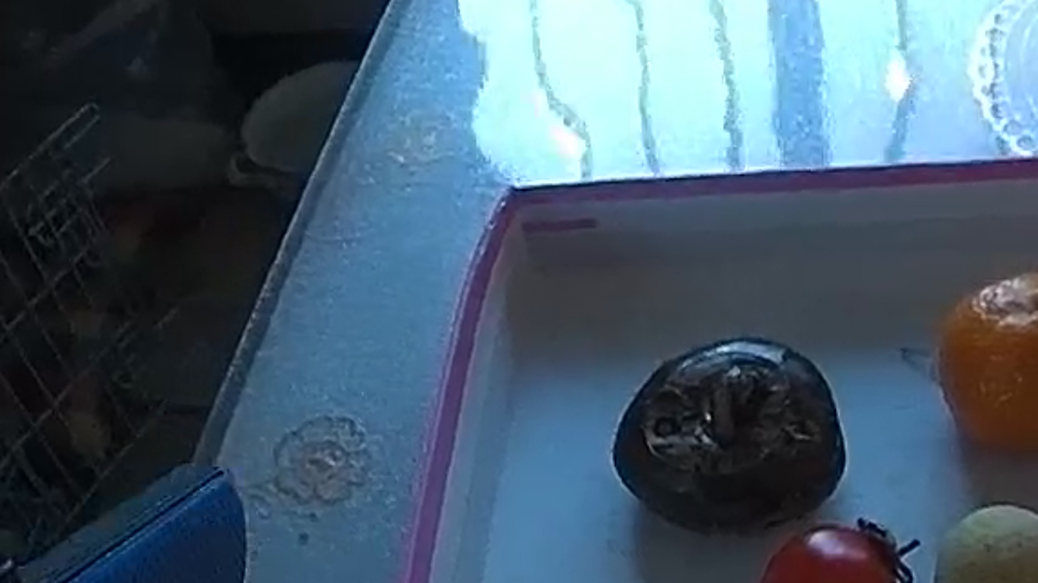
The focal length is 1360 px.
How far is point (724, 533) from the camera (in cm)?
29.2
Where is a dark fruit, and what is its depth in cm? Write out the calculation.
Pixel: (729, 434)
Edge pixels: (620, 475), (836, 403)
Size in the image = √((836 − 620)² + (475 − 403)²) = 228 px
Actual size ≈ 4.9 cm
Depth = focal length × actual size ÷ size in the image = 1360 × 4.9 ÷ 228 = 29.2 cm
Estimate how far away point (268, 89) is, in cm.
162.7
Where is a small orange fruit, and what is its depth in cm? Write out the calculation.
Pixel: (1022, 353)
Edge pixels: (1029, 273), (1029, 451)
Size in the image = 451 − 273 = 178 px
Actual size ≈ 4.0 cm
Depth = focal length × actual size ÷ size in the image = 1360 × 4.0 ÷ 178 = 30.6 cm
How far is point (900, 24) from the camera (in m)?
0.44
